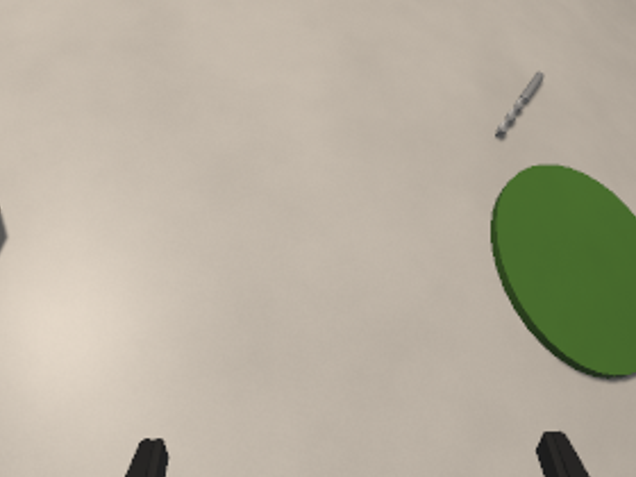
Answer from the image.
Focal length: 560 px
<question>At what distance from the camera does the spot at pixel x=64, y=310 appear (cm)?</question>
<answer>13.3cm</answer>
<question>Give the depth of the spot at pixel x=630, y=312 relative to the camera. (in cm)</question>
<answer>18.4cm</answer>
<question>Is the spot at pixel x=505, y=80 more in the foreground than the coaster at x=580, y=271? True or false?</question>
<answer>false</answer>
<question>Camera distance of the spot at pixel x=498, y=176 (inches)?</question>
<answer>8.0in</answer>
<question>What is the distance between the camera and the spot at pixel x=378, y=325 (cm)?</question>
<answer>15.7cm</answer>
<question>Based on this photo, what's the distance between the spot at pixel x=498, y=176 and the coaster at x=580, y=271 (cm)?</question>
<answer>4.6cm</answer>
